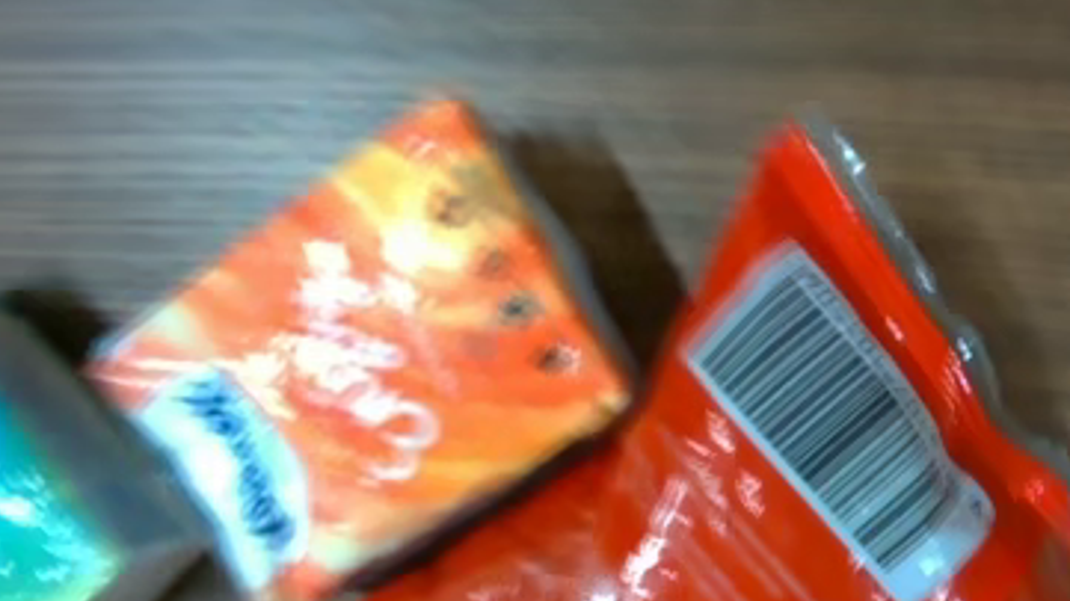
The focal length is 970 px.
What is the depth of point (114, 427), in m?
0.170
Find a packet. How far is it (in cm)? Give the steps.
Location: (374, 365)
Opposite edges: (267, 219), (469, 508)
Span in the image = √((469 − 267)² + (508 − 219)²) = 353 px
Actual span ≈ 5.3 cm
Depth = focal length × actual span / span in the image = 970 × 5.3 / 353 = 14.6 cm
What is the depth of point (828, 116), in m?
0.149
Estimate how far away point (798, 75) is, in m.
0.149
